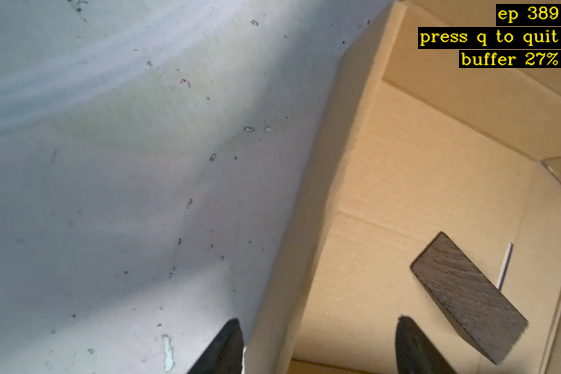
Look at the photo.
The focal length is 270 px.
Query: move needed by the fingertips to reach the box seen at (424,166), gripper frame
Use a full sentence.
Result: The fingertips will meet the box seen at (424,166) after a gripper-frame move of 65 millimeters right, 17 millimeters up and 84 millimeters forward.
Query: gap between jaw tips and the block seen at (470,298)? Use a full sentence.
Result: The gap between the jaw tips and the block seen at (470,298) is about 118 millimeters.
